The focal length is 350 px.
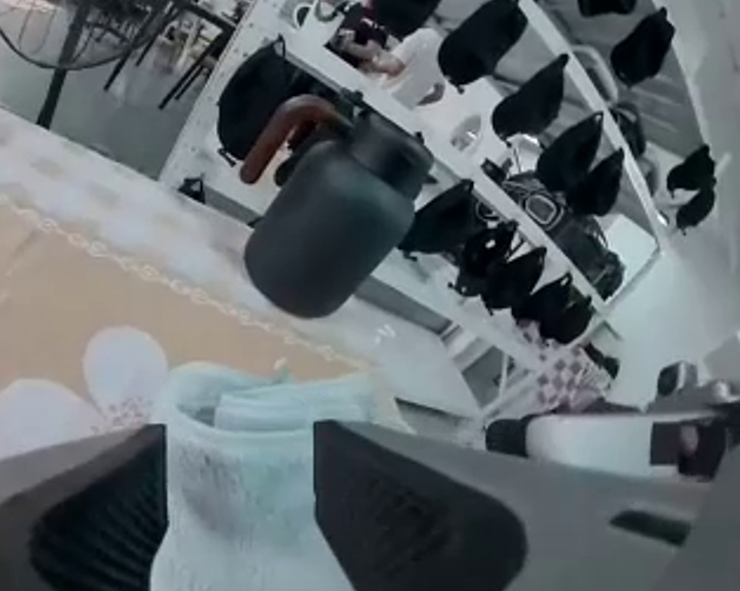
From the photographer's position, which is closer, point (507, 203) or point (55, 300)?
point (55, 300)

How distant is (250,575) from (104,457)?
0.156 metres

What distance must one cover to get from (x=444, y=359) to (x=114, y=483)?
2284 millimetres

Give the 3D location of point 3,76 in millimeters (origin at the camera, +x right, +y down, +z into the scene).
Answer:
(-1805, -1146, 961)

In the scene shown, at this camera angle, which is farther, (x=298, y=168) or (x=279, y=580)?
(x=298, y=168)

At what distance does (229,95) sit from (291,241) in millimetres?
474

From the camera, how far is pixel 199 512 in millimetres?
160

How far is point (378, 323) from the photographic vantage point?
1959 mm

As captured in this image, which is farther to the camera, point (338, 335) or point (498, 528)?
point (338, 335)

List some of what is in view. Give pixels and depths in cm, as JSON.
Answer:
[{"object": "towel", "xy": [243, 561], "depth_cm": 16.8}]

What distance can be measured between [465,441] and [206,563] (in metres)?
2.153

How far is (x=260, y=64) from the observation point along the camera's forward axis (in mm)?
583

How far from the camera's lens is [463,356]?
241.8 centimetres

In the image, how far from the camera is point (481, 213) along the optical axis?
114.6 centimetres

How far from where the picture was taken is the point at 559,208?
145.3 centimetres

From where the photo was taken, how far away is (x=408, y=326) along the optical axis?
7.316ft

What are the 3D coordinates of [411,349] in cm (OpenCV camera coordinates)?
(22.8, 29.5, 203.3)

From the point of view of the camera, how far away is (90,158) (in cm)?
30.9
